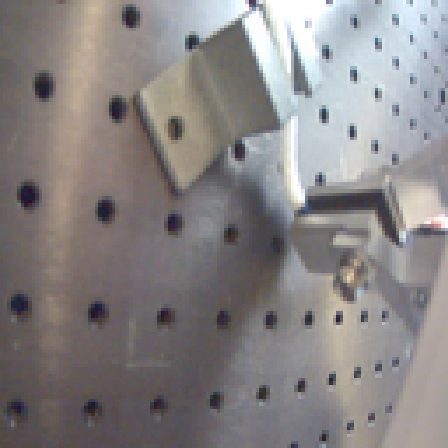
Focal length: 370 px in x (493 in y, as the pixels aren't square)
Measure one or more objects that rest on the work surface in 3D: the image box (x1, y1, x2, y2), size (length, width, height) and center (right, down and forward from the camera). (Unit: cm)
1. metal angle bracket: [136, 10, 294, 192]; [3.8, 2.9, 2.8]; [-0.3, -2.9, 11.7] cm

